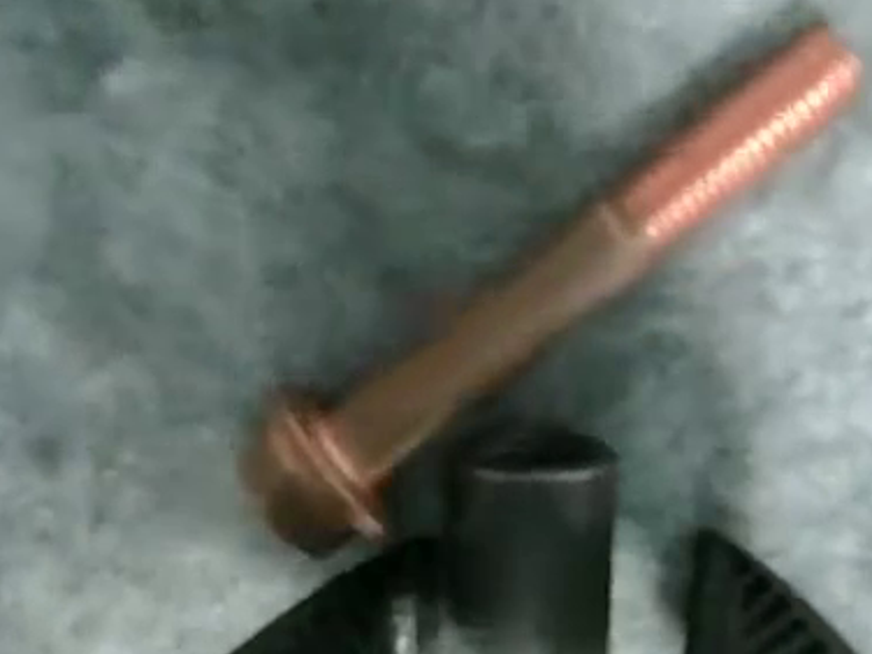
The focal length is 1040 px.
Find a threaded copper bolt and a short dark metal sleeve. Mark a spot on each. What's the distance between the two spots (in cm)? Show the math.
Threaded copper bolt: pixel (316, 469), depth ≈ 10.1 cm
Short dark metal sleeve: pixel (532, 509), depth ≈ 10.1 cm
Offset across the image ≈ 2.1 cm
Depth offset = 10.1 - 10.1 = 0.0 cm
Total distance = √(offset across the image² + depth offset²) = √(2.1² + 0.0²) = 2.1 cm
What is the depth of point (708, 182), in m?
0.10
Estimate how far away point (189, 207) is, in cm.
10.9
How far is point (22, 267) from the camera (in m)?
0.11
